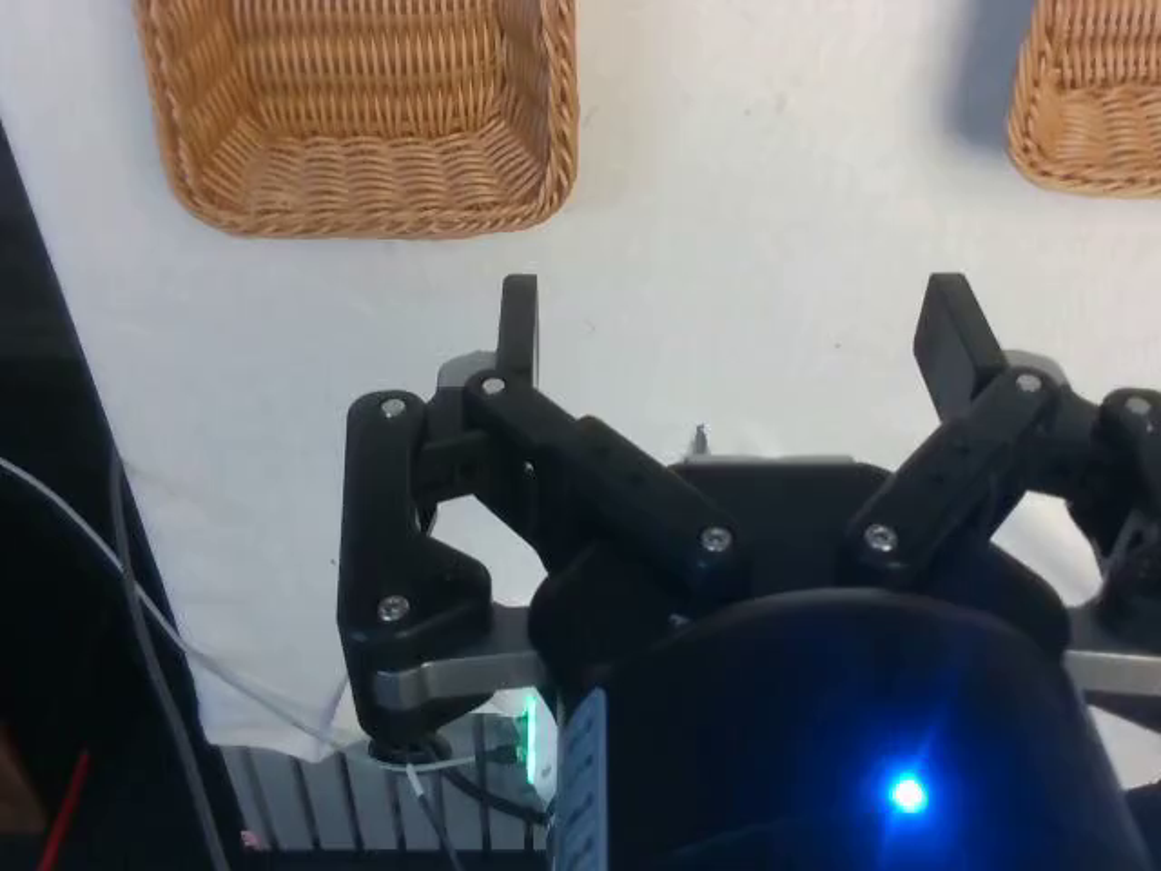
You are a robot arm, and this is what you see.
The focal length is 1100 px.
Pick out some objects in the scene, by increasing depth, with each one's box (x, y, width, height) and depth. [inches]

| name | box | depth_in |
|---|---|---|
| brown wicker basket | [1009, 0, 152, 196] | 21.9 |
| brown wicker basket | [134, 0, 443, 238] | 22.0 |

